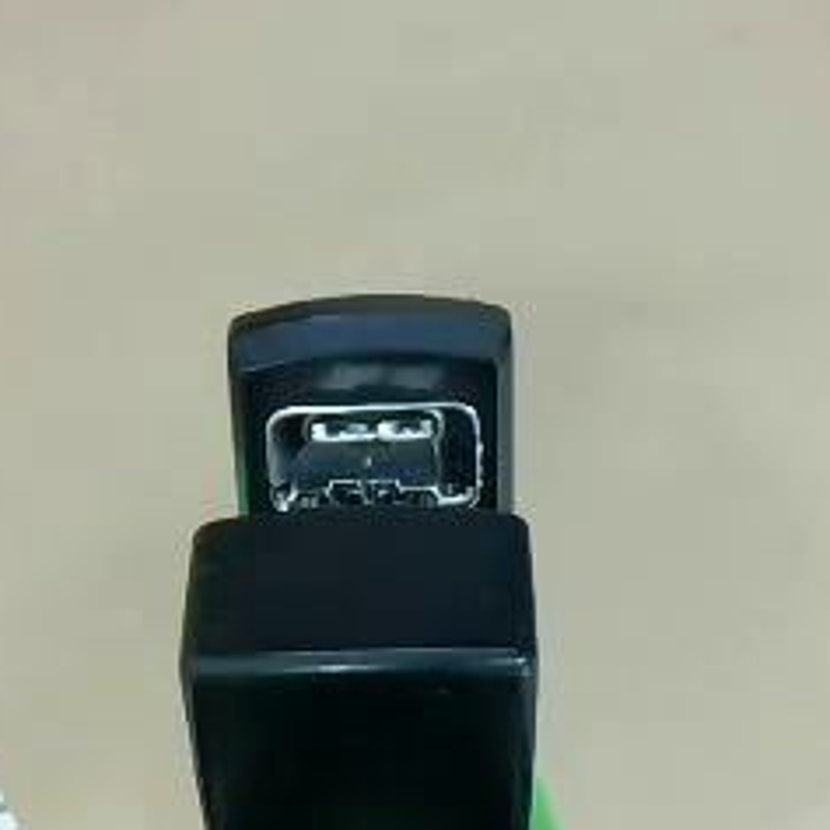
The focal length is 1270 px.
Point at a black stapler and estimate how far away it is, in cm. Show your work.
Pixel: (372, 786)
Endpoints: (197, 756), (530, 756)
Apparent span = 530 - 197 = 333 px
Real span ≈ 2.5 cm
Depth = focal length * real span / apparent span = 1270 * 2.5 / 333 = 9.5 cm
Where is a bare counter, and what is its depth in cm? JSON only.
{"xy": [828, 330], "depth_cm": 40.7}
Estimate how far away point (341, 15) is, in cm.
37.9
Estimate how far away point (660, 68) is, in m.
0.381
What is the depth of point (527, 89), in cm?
38.5
